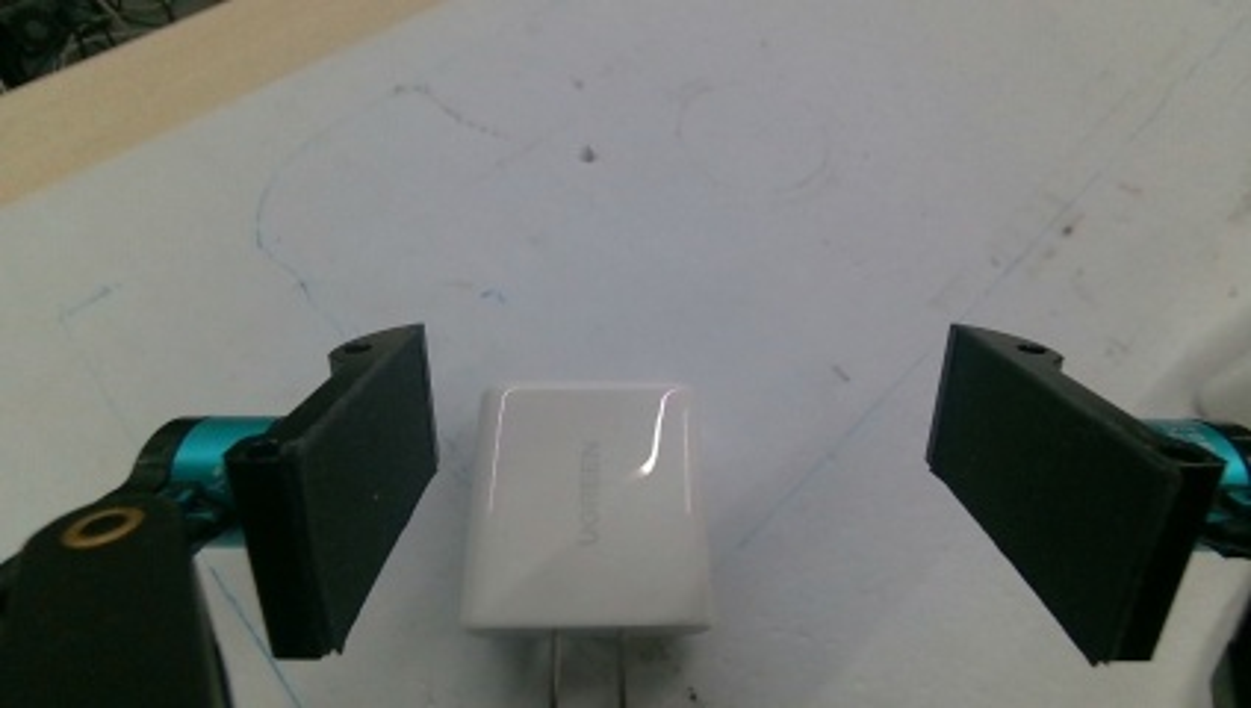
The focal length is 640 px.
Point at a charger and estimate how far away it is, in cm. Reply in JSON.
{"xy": [588, 538], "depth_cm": 12.3}
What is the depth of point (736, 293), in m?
0.18
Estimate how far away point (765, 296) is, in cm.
18.2
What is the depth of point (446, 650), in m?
0.14
